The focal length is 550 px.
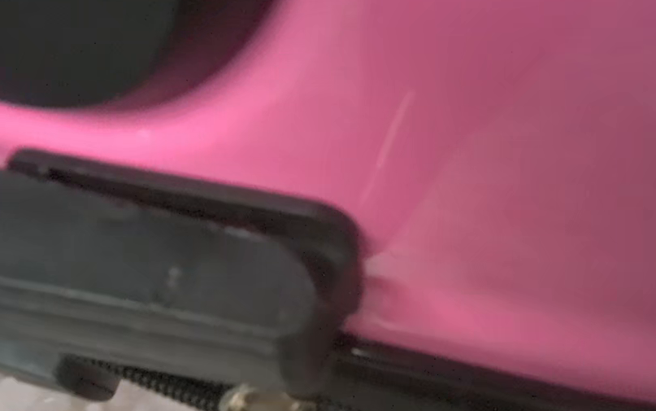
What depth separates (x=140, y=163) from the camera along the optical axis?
0.222 feet

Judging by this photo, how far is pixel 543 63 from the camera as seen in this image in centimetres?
5.4

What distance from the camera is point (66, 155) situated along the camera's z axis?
0.068m

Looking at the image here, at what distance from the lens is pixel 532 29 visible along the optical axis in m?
0.053

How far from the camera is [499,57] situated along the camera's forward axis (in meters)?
0.054

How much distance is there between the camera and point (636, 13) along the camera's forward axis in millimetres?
51

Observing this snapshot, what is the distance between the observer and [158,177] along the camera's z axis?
67 mm

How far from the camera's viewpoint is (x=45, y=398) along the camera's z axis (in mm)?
209

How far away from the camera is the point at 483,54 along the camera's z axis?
0.054 m
